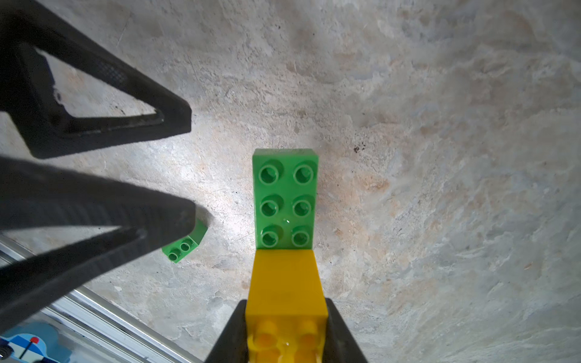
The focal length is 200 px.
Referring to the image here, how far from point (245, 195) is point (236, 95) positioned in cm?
8.6

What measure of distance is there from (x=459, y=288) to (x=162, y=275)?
0.364 metres

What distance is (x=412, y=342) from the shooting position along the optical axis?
0.952 feet

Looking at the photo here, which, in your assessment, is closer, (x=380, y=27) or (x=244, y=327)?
(x=244, y=327)

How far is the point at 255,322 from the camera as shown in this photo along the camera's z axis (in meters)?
0.077

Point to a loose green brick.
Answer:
(185, 244)

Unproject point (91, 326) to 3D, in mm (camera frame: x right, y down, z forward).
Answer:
(-239, 157, 255)

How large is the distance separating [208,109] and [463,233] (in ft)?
0.969

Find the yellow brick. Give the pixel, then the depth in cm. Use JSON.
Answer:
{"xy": [285, 283], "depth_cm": 9.0}

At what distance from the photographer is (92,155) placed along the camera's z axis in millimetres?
186

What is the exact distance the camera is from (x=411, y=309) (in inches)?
10.54

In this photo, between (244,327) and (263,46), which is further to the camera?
(263,46)

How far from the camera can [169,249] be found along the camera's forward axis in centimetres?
18.9

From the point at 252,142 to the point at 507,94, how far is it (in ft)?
0.754

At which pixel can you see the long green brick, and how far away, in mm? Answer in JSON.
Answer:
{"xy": [285, 197], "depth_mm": 102}

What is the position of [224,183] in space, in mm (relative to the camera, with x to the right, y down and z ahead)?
(-55, -8, 200)

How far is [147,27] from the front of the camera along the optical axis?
0.155m

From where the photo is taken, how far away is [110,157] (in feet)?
0.615

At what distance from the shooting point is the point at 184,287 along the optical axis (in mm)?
242

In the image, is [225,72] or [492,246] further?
[492,246]
